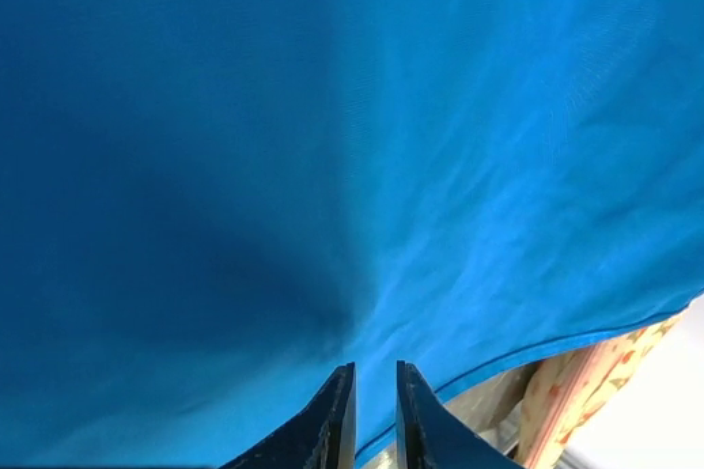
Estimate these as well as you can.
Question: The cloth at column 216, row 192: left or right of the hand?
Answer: left

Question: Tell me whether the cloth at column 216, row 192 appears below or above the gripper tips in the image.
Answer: above

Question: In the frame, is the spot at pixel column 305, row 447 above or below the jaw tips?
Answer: below

